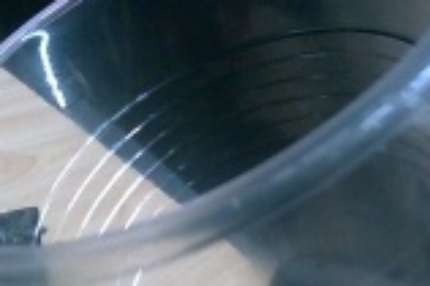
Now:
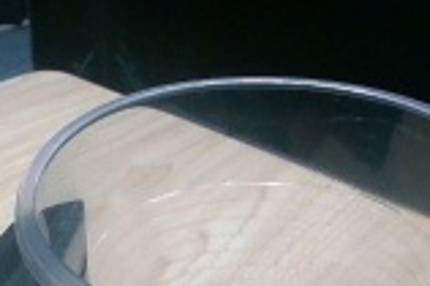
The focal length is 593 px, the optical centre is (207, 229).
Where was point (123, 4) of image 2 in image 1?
out of view
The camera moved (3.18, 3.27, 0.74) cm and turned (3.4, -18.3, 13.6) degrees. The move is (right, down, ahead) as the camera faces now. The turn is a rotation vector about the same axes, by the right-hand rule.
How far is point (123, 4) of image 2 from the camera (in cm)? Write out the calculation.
In image 1: out of view, so can't triangulate
Estimated depth ~ 127.6 cm
